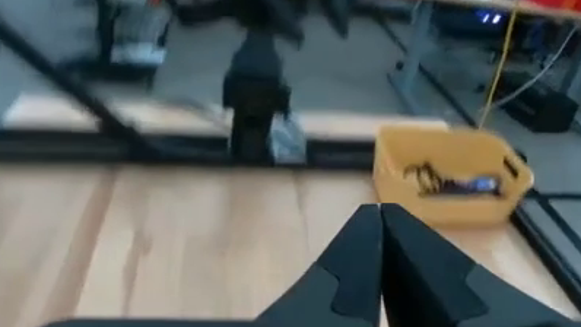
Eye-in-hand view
How far is the yellow bin at (454, 200) located from the spot at (191, 111)?
0.44 metres.
Between the yellow bin at (454, 200) and the spot at (561, 148), what's closest to the camera?
The yellow bin at (454, 200).
From the camera's point of view, how much farther is the spot at (120, 50) than the spot at (549, 295)?
2.11 metres.
i need the depth for the spot at (419, 21)
2.81 metres.
Along the viewing direction, how far away is the spot at (72, 282)?
0.48 metres.
How far is the spot at (120, 50) from the spot at (561, 148)?
2.58 metres.
If I'm looking through this camera, how far away is the spot at (191, 111)?
0.78 metres.
Find the depth of the spot at (539, 118).
2.76 metres.
